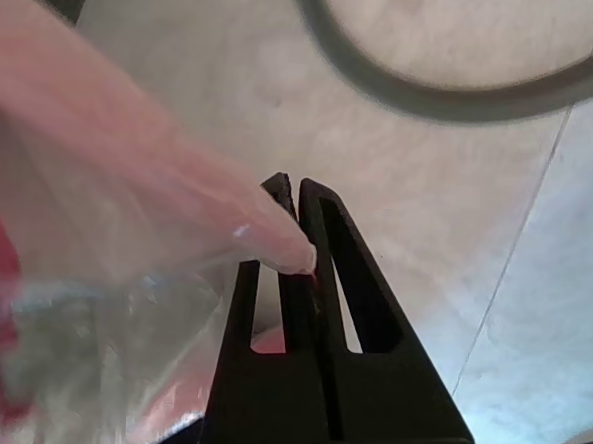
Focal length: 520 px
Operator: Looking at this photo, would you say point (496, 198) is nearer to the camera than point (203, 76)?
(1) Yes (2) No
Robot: (2)
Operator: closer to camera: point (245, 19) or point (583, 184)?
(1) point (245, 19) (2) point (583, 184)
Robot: (1)
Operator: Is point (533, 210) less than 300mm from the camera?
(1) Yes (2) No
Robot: (2)
